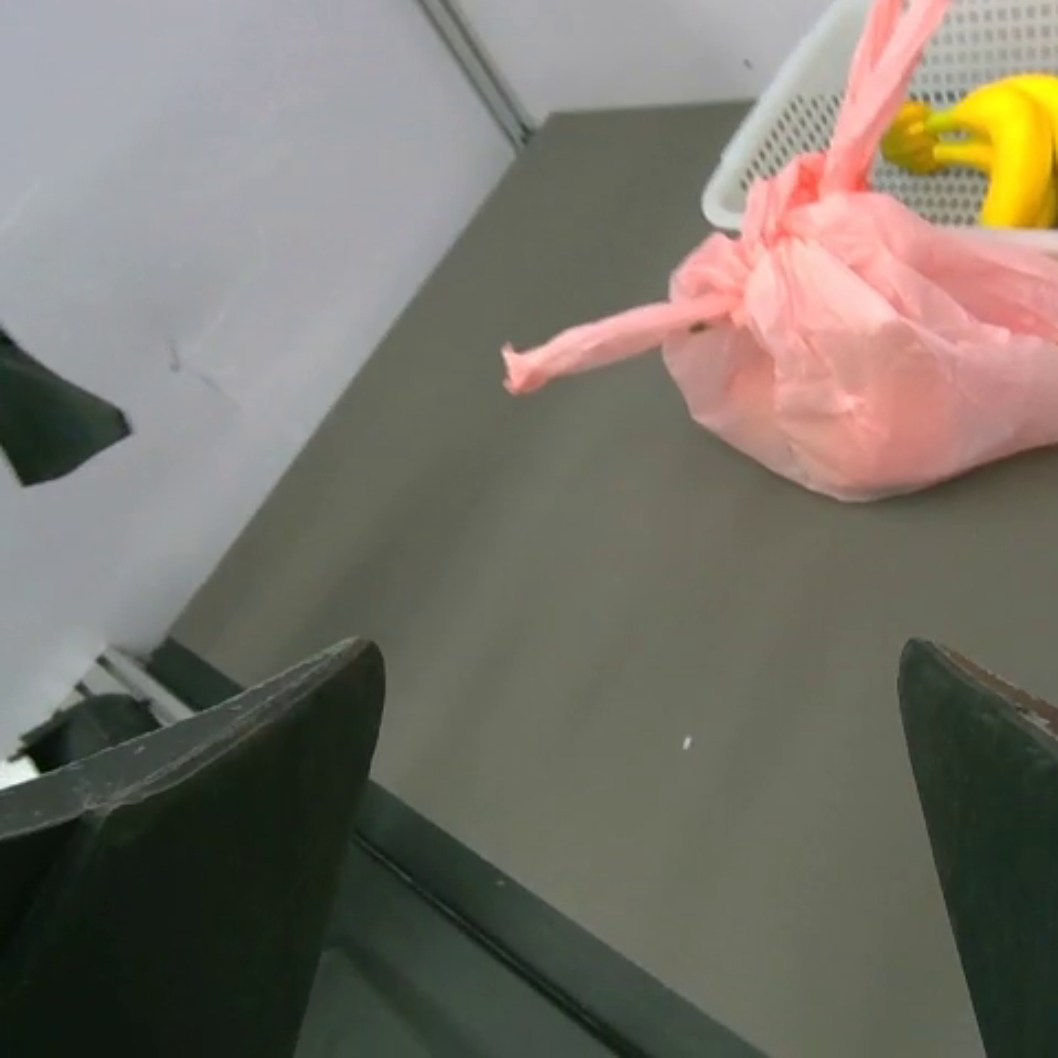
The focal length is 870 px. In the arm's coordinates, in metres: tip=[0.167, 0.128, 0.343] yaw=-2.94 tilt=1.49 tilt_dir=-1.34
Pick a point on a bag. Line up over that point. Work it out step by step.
Bag: at (873, 351)
Spot straight below the gripper: (944, 958)
Gap right in the picture ≈ 0.036 m (measured in the arm's xy plane; from this camera angle, the point appears left of the landing spot)
Gap up in the picture ≈ 0.252 m
Picture right, in the arm's axes = (cos(yaw), sin(yaw)) = (cos(-2.94), sin(-2.94)) = (-0.980, -0.200)
Picture up, in the arm's axes = (-sin(yaw), cos(yaw)) = (0.200, -0.980)
Move = gap right × picture right + gap up × picture up = 0.036 × (-0.980, -0.200) + 0.252 × (0.200, -0.980) = (0.015, -0.254) m
Target = tip + move = (0.167, 0.128) + (0.015, -0.254) = (0.182, -0.126) m
Length of the move = √(0.015² + (-0.254)²) = 0.254 m
Lined up to begin with (within 0.02 m)? 0.254 ≥ 0.02, so no
